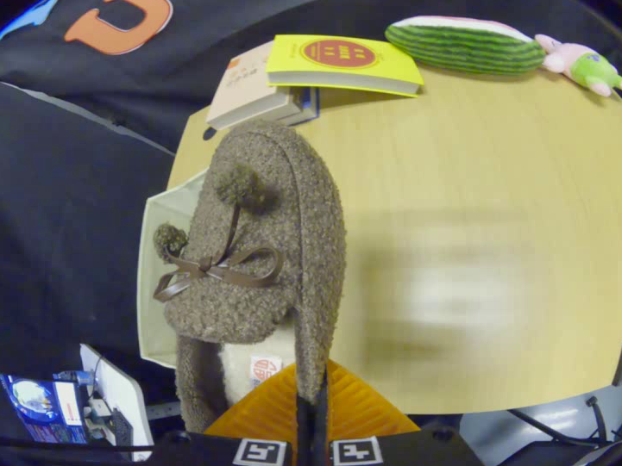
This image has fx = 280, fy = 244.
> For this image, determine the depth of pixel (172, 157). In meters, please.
1.029 m.
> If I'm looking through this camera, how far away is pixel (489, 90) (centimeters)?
The depth is 36.1 cm.
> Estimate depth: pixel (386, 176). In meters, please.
I'd estimate 0.413 m.
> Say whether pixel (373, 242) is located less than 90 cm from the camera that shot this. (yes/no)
yes
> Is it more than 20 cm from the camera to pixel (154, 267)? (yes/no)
yes
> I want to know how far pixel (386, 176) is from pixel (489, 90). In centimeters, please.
Close to 28.3 cm.
